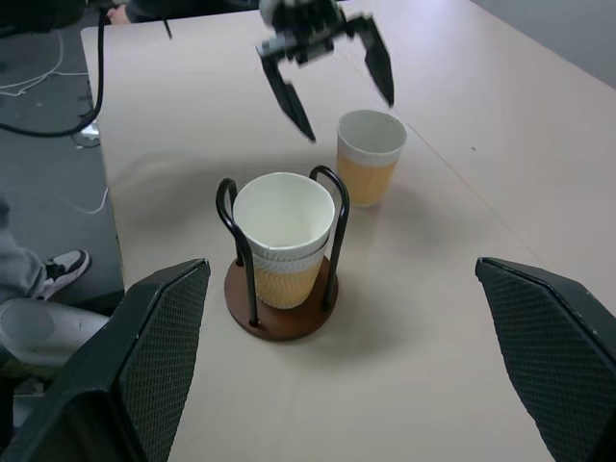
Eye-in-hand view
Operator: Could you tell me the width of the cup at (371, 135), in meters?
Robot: 0.058
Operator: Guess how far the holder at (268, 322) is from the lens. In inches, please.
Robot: 12.7
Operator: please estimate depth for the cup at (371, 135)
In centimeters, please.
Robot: 40.3
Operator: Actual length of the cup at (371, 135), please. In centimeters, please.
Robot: 9.9
